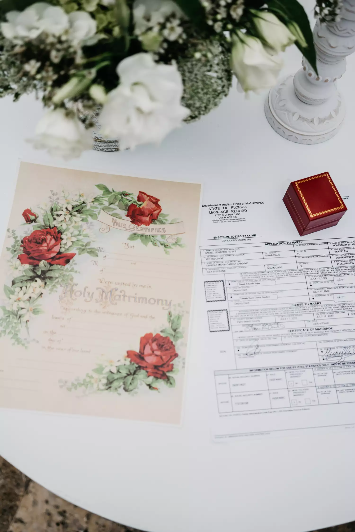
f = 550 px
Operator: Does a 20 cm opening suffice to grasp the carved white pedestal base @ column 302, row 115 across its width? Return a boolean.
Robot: true
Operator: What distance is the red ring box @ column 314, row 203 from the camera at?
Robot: about 64.2 cm
